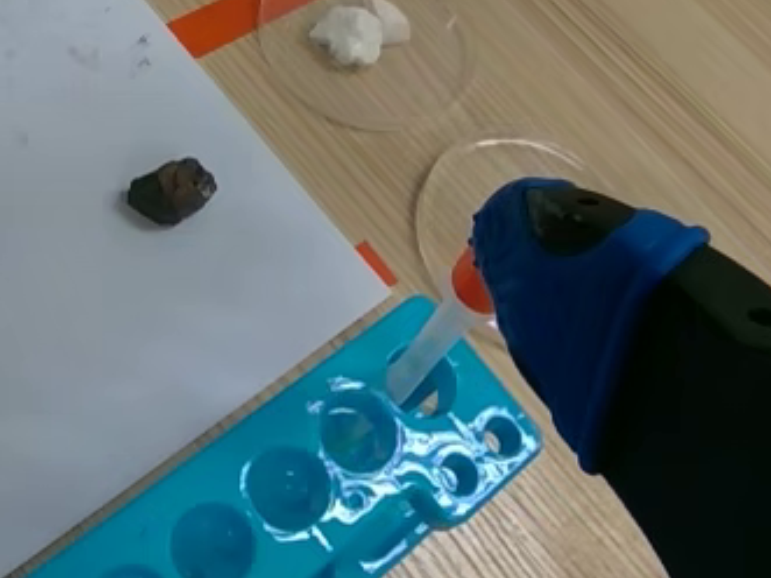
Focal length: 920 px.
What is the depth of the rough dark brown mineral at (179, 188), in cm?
31.4
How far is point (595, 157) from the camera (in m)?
0.378
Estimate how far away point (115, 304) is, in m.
0.300
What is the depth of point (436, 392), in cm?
23.3
